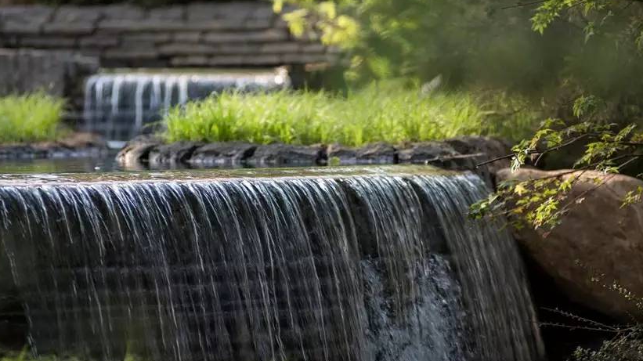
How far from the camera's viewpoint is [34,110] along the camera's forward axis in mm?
23112

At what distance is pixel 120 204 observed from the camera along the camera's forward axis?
1273 centimetres

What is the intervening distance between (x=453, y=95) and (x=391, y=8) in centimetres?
129

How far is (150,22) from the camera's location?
30858 millimetres

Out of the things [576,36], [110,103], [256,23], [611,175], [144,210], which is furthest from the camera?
[256,23]

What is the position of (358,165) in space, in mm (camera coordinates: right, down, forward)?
(250, -101, 17454)

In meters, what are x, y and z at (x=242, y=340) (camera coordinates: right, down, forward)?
(-0.40, 0.80, 12.93)

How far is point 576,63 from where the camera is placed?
770 inches

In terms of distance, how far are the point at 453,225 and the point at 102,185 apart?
322 centimetres

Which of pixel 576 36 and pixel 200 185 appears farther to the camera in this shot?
pixel 576 36

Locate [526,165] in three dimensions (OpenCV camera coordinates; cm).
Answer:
(153, -11, 1921)

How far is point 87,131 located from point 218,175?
1012 centimetres

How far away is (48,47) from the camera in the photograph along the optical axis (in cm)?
3145

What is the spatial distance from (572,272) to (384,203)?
98.9 inches

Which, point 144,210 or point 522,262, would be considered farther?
point 522,262

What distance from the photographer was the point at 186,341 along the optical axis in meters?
12.5

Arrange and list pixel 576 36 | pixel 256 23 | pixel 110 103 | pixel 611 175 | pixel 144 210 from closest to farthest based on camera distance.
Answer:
1. pixel 144 210
2. pixel 611 175
3. pixel 576 36
4. pixel 110 103
5. pixel 256 23

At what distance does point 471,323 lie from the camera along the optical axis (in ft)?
50.1

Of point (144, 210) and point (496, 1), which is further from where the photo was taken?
point (496, 1)

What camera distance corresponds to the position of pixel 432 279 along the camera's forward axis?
15092 millimetres

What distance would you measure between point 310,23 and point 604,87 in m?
9.89

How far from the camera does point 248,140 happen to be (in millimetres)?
19934

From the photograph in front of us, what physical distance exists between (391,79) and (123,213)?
10.9 m
